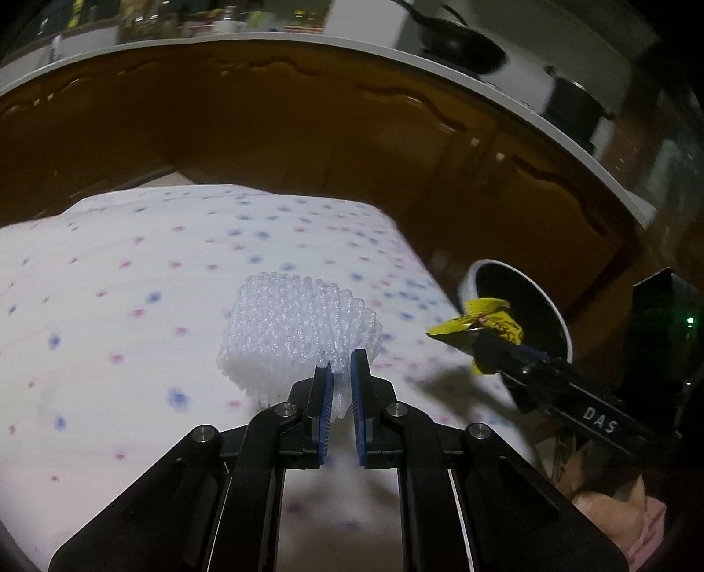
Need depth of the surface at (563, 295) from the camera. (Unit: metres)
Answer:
0.575
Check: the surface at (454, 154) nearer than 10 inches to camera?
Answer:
No.
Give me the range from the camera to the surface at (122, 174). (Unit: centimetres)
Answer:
90.3
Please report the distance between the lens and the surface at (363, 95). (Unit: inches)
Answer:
23.1
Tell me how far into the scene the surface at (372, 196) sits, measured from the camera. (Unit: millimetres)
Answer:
749
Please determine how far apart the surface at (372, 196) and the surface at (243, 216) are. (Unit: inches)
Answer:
20.6
